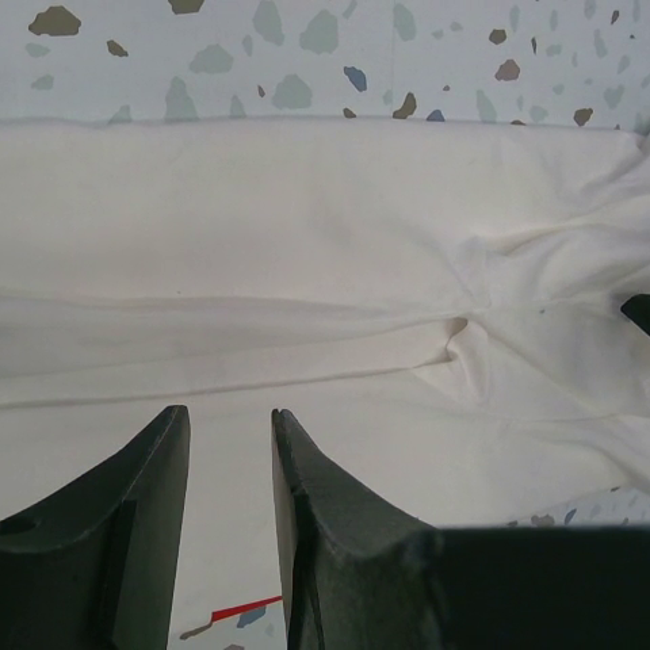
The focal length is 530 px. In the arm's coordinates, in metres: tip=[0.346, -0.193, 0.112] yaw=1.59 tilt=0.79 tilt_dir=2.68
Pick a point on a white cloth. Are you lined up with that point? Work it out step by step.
White cloth: at (222, 243)
Spot straight below the gripper: (142, 351)
Gap right in the image: about 0.039 m
Gap up in the image: about 0.048 m
Image right, in the arm's axes = (cos(yaw), sin(yaw)) = (cos(1.59), sin(1.59)) = (-0.019, 1.000)
Image up, in the arm's axes = (-sin(yaw), cos(yaw)) = (-1.000, -0.019)
Move = gap right * image right + gap up * image up = 0.039 * (-0.019, 1.000) + 0.048 * (-1.000, -0.019) = (-0.049, 0.038) m
Goal = tip + move = (0.346, -0.193) + (-0.049, 0.038) = (0.297, -0.155) m
Length of the move = sqrt((-0.049)^2 + 0.038^2) = 0.062 m
Lined up (within 0.02 m)? 0.062 >= 0.02, so no
